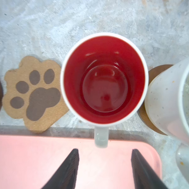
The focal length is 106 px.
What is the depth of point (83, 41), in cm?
10.3
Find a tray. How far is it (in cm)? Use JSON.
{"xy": [10, 160], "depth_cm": 18.1}
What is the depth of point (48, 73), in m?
0.19
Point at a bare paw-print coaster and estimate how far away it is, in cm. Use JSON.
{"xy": [33, 93], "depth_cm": 18.5}
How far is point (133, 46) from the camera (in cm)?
10.2
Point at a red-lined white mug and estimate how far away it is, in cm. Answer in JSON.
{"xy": [104, 78], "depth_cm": 17.6}
